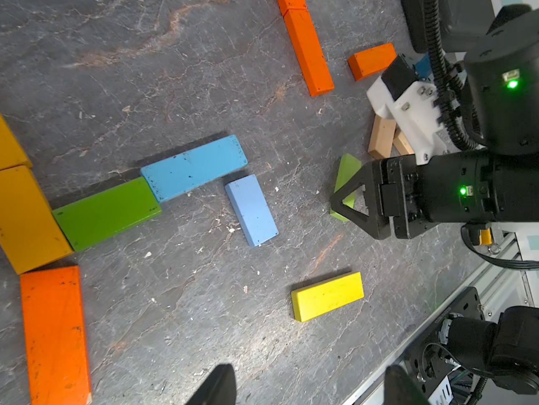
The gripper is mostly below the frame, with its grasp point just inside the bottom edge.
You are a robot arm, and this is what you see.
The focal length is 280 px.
Prompt: Which side of the fingers is the green block at (110, 211) on, and how far over?
Options: left by 0.143 meters | right by 0.143 meters
Response: left by 0.143 meters

Prompt: Do we move right or left to line up with the yellow painted block at (8, 196)?
Options: left | right
Response: left

Prompt: Compute the up-down displacement of the yellow painted block at (8, 196) from the gripper's pointing axis in the gripper's own frame.
Options: down by 0.023 meters | up by 0.023 meters
Response: up by 0.023 meters

Prompt: in gripper frame, up/down to the green block at (110, 211)? (Unit: metres)
Response: Up by 0.003 meters

